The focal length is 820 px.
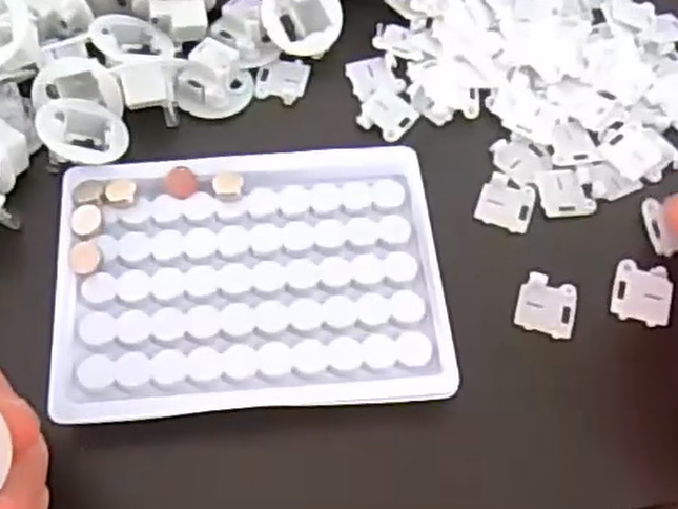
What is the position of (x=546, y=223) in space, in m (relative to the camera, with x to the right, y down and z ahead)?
(0.078, -0.012, 0.313)

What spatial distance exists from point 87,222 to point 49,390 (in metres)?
0.06

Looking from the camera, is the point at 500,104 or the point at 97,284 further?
the point at 500,104

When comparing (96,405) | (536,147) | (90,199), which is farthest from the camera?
(536,147)

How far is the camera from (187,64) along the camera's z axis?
1.070ft

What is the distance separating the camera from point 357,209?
30.2cm

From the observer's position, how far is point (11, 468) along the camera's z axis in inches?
7.94

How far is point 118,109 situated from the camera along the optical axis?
315 mm

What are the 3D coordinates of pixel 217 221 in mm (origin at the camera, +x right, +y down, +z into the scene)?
(-44, -12, 296)

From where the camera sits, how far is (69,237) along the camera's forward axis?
11.21 inches

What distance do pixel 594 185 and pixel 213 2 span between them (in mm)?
170

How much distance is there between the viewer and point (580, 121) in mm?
331

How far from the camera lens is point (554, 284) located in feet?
0.98

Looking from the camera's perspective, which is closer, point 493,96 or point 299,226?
point 299,226

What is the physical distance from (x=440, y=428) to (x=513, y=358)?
38mm

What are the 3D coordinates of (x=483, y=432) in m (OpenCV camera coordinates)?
(0.048, 0.059, 0.273)

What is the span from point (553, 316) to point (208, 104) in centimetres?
15.5

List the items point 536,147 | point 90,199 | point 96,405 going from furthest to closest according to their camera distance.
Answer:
point 536,147 > point 90,199 > point 96,405

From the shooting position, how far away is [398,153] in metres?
0.31

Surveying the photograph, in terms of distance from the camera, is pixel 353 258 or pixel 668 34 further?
pixel 668 34

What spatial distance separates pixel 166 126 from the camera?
0.32 m

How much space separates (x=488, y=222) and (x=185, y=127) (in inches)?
4.88

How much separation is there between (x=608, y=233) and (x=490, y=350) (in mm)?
70
